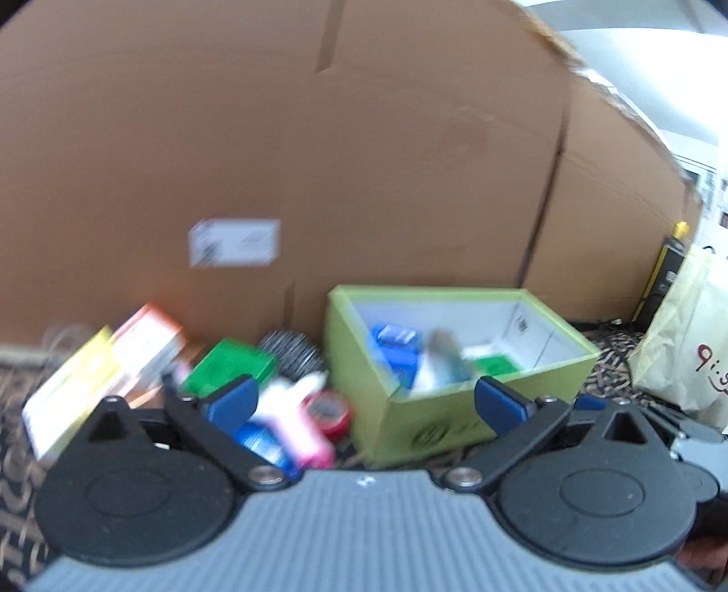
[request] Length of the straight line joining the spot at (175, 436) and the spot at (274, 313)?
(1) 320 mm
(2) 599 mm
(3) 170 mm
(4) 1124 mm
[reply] (1)
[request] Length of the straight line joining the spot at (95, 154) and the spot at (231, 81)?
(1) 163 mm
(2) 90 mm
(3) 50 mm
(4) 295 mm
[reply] (1)
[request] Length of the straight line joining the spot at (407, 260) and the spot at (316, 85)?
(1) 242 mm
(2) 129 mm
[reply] (1)
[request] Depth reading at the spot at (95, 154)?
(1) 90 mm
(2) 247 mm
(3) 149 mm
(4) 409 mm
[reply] (2)
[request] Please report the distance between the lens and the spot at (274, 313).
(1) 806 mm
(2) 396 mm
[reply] (2)
